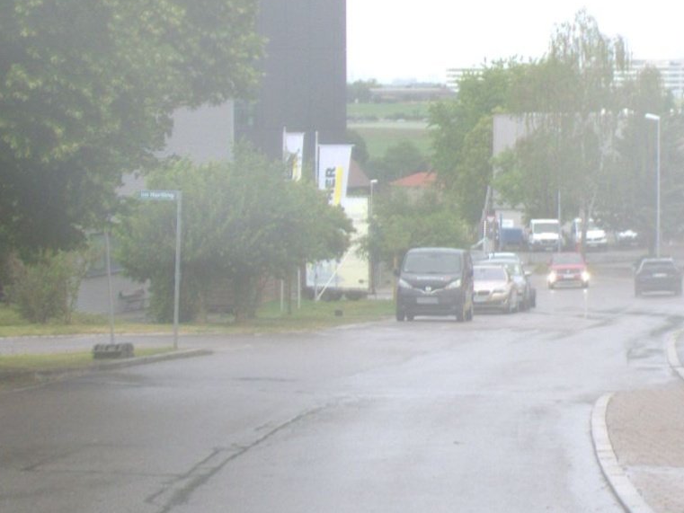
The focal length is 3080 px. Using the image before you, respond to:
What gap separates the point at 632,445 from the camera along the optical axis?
89.6 ft

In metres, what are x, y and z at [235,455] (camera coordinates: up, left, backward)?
(-1.61, 0.87, -25.12)

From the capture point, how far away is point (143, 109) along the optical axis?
122ft

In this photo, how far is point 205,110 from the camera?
3898cm

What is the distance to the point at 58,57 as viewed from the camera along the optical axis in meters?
34.5

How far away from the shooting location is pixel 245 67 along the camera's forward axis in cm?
3968

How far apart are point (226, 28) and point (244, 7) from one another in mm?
350

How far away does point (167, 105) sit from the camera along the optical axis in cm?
3716

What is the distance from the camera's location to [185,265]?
2609 inches

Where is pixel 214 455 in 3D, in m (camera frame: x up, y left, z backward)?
(-1.60, 1.03, -24.97)

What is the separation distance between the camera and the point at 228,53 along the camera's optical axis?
39088 mm

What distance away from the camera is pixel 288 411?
32.7 m

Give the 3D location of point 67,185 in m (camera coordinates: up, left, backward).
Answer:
(0.88, 3.42, -38.57)
